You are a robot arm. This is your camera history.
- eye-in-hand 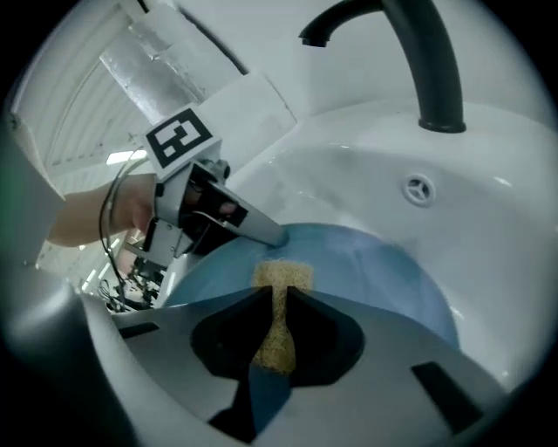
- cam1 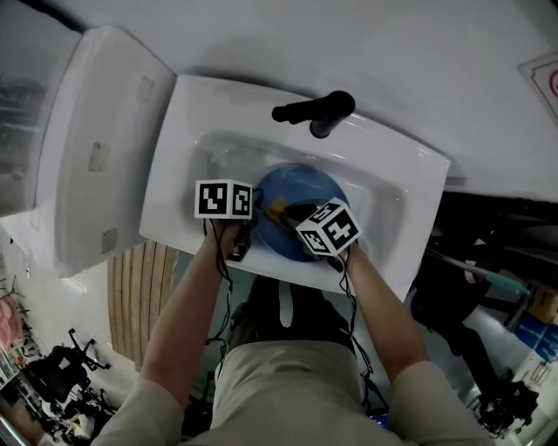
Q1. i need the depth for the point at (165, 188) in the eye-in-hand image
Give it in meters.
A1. 0.087 m.

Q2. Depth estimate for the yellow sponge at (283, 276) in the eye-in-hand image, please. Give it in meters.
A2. 0.117 m.

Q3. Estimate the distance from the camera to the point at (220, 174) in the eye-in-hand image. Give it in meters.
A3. 0.147 m.

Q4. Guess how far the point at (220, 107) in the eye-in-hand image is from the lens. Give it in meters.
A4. 0.296 m.

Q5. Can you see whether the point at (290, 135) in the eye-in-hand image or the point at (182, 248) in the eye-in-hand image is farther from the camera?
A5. The point at (290, 135) in the eye-in-hand image.

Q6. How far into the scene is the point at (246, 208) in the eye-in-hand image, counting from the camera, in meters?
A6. 0.121 m.

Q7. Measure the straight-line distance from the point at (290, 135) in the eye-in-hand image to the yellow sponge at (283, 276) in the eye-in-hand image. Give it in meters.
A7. 0.325 m.

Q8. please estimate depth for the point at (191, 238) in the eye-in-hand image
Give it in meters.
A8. 0.120 m.

